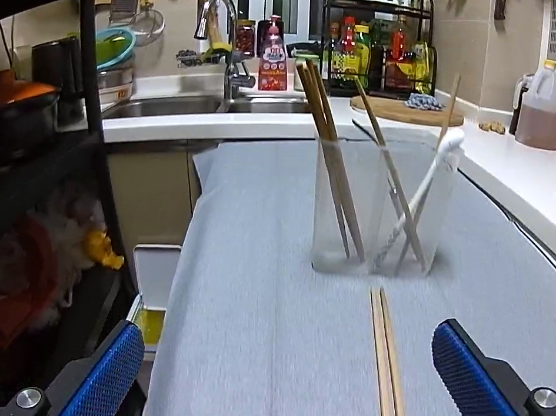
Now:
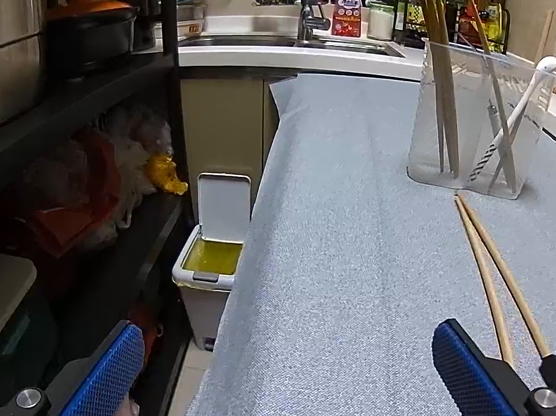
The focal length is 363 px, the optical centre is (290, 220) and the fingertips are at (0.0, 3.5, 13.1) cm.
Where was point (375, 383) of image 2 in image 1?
out of view
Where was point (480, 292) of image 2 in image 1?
[373, 395]
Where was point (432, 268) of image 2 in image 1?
[323, 375]
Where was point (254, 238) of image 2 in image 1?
[160, 352]
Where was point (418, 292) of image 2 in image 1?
[306, 404]
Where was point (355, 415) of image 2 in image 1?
out of view
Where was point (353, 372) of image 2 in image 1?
out of view
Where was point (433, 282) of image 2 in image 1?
[322, 392]
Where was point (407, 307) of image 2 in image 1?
out of view
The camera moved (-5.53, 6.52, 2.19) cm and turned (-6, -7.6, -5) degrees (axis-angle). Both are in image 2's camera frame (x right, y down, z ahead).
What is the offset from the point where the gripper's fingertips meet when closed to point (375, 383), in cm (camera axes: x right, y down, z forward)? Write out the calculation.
In image 1: out of view, so can't triangulate
Depth by eye ≈ 18.1 cm
Right of the camera ≈ 4.7 cm
Down from the camera ≈ 9.0 cm
From the fingertips = (right, down, depth) − fingertips = (4.7, 9.0, 18.1) − (0.0, 3.5, 13.1) = (4.7, 5.5, 5.0) cm
Would the fingertips close on that exact spot? no
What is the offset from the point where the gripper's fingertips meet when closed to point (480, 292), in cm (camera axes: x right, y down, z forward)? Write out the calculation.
In image 1: (373, 395)
Lens distortion: too large to triangulate
Depth by eye ≈ 24.3 cm
Right of the camera ≈ 14.4 cm
Down from the camera ≈ 5.5 cm
From the fingertips = (right, down, depth) − fingertips = (14.4, 5.5, 24.3) − (0.0, 3.5, 13.1) = (14.4, 2.0, 11.2) cm
Would the fingertips close on that exact spot? no
